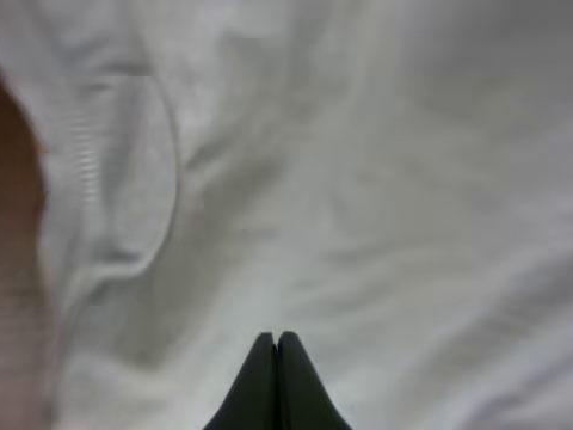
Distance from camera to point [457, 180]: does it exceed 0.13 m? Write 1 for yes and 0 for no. 1
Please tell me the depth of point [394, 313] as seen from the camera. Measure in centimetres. The camera is 20.8 cm from point [394, 313].
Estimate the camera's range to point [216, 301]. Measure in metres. It's 0.194 m away.
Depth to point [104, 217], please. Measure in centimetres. The camera is 17.4 cm from point [104, 217].
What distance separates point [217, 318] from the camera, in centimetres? 19.8 cm, roughly.
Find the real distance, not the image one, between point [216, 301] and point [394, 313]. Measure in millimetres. Just about 94 mm.
